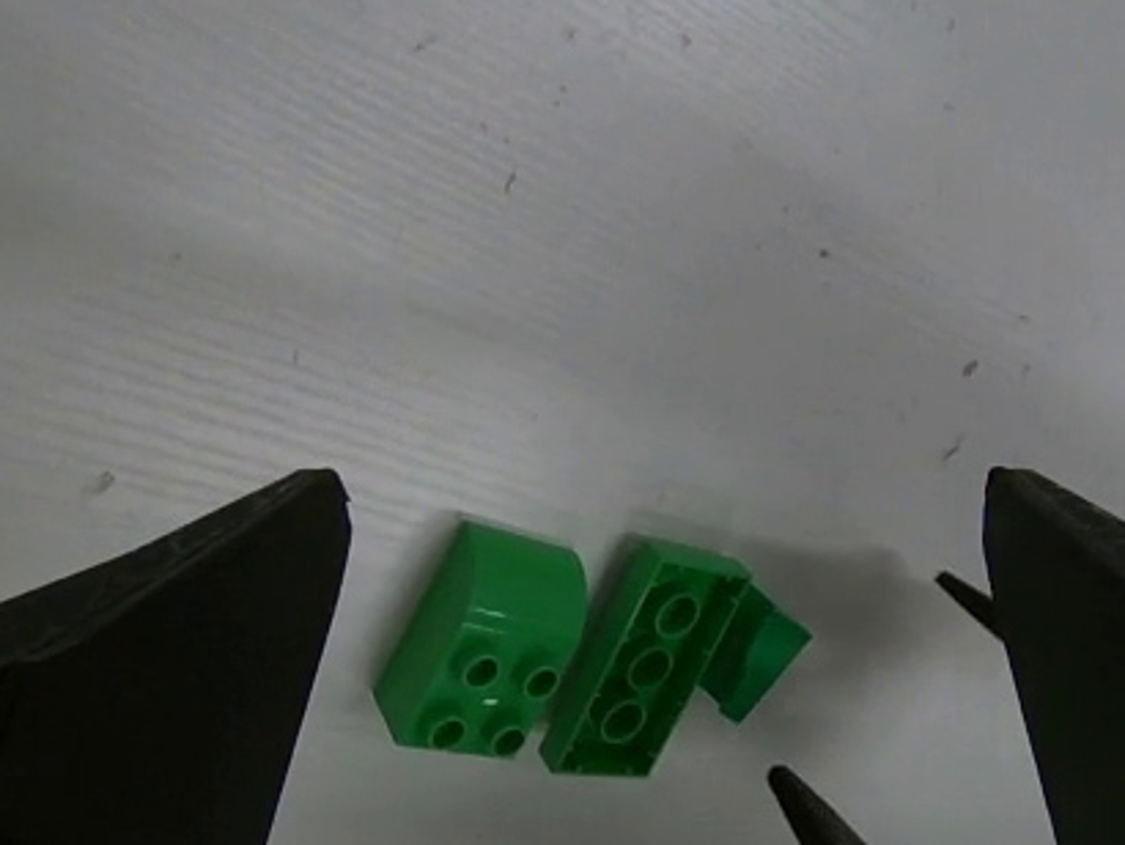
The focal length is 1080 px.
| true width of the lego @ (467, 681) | 3.6 cm. |
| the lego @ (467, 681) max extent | 5.1 cm. |
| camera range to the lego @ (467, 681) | 23.1 cm. |
